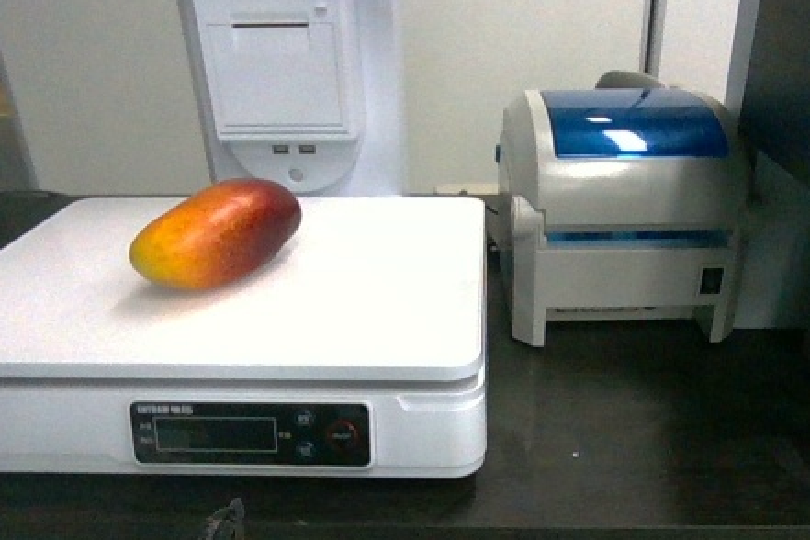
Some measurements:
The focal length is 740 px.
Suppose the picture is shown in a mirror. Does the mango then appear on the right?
yes
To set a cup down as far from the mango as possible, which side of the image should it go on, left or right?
right
